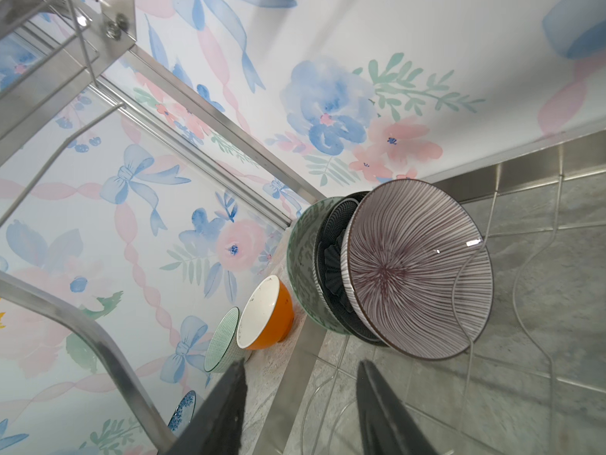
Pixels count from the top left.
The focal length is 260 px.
measured depth of the surface at (455, 295) = 8 inches.
the surface at (347, 322) z-depth = 7 inches.
camera depth of the surface at (529, 417) = 6 inches.
the surface at (482, 433) camera distance = 7 inches.
